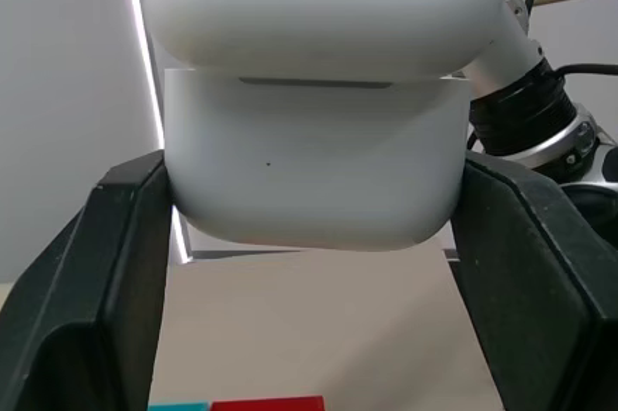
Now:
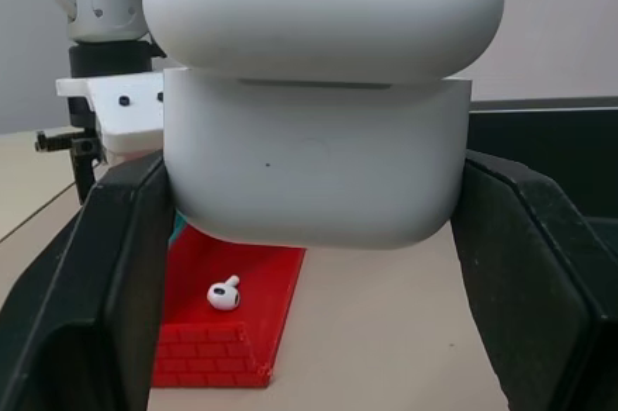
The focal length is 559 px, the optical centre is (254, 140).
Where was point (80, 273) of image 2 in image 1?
on the gripper
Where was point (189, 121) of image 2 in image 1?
moved
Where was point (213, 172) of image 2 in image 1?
moved
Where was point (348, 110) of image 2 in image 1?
moved
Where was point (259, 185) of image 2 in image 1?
moved
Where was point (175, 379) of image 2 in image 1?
out of view
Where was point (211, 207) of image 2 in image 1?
moved
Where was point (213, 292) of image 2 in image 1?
out of view
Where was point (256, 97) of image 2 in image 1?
moved
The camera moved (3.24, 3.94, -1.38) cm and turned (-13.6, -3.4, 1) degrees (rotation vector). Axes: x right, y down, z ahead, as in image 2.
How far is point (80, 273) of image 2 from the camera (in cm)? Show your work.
Match in image 1: it moves with the camera, so can't triangulate
Estimated depth ~ 6.3 cm
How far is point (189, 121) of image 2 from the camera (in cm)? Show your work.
Match in image 1: it moved, so can't triangulate
Estimated depth ~ 8.8 cm
